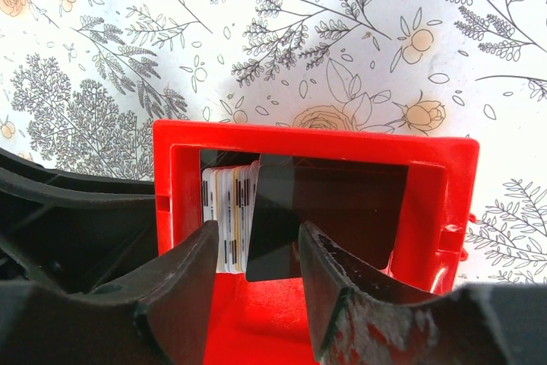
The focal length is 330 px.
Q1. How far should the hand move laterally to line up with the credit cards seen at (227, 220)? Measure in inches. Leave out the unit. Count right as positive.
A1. -0.6

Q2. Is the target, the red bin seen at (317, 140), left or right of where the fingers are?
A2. right

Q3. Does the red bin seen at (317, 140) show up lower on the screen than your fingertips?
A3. no

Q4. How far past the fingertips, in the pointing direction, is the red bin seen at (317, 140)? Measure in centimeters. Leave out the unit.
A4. 1.1

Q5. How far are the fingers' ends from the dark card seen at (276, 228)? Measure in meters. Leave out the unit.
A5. 0.012

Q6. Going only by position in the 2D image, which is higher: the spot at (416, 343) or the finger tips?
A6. the finger tips

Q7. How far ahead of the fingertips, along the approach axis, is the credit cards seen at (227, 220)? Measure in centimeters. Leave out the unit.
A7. 0.9

